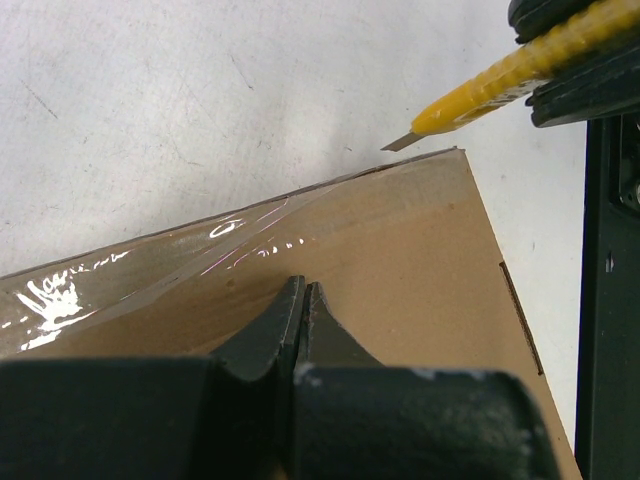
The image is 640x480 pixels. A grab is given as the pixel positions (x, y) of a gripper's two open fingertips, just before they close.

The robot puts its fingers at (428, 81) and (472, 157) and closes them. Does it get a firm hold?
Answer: Yes

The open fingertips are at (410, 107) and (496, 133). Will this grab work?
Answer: Yes

